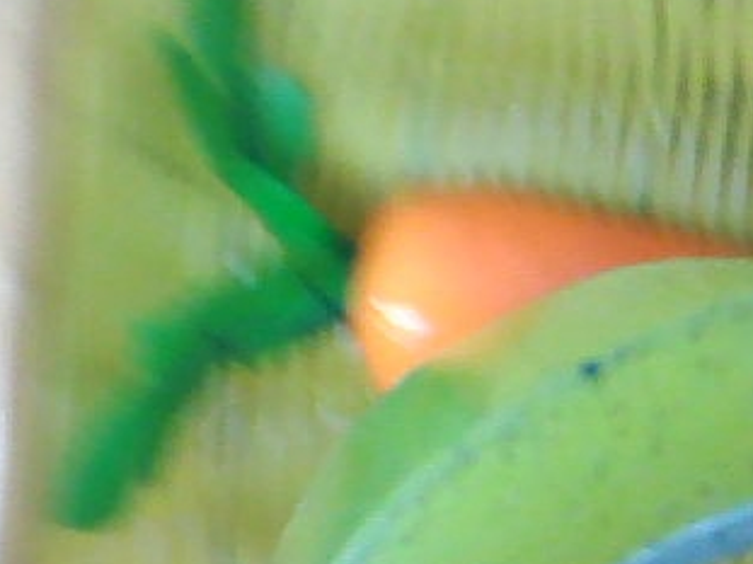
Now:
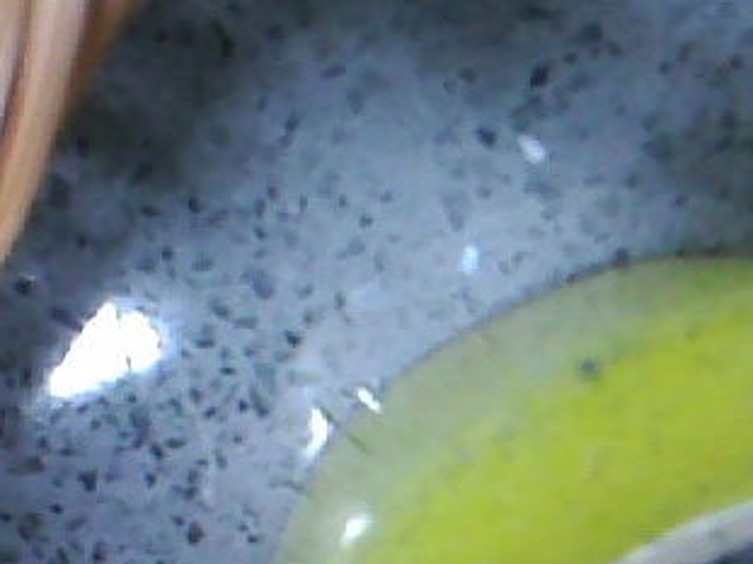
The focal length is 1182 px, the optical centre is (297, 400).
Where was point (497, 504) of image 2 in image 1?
moved
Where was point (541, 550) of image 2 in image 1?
moved
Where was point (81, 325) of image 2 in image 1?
out of view
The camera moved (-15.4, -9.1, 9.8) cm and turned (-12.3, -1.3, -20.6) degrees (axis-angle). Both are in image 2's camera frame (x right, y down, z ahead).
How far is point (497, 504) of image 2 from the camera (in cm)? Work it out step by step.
Same point in image 1: it moved, so can't triangulate
Depth by eye ≈ 8.1 cm
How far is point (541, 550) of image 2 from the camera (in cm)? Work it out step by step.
Same point in image 1: it moved, so can't triangulate
Depth by eye ≈ 8.0 cm
